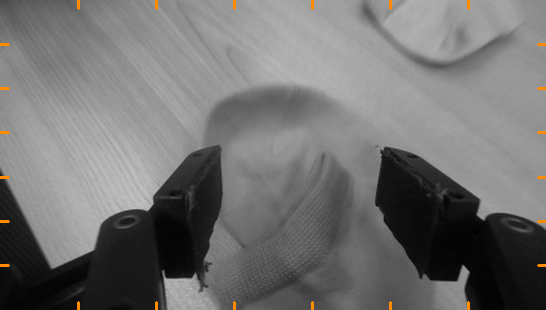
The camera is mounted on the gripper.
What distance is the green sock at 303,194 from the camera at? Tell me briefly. I'd say 10.3 centimetres.
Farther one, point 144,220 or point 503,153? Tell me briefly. point 503,153
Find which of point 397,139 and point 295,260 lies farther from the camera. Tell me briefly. Point 397,139 is the farther one.
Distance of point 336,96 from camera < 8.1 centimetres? no
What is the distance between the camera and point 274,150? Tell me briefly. About 11.6 centimetres.
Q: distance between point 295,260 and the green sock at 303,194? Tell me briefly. It comes to 2.3 centimetres.
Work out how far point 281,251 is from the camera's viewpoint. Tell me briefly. The depth is 9.8 centimetres.
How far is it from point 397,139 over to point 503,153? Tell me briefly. ~4.9 centimetres
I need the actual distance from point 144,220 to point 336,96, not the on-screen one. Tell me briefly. 10.9 centimetres
